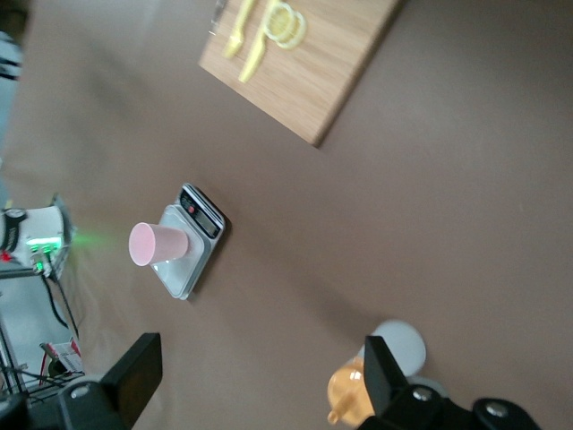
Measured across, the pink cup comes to 6.5 centimetres.
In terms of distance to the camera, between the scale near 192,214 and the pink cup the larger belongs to the scale.
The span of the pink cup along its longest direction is 10.4 centimetres.
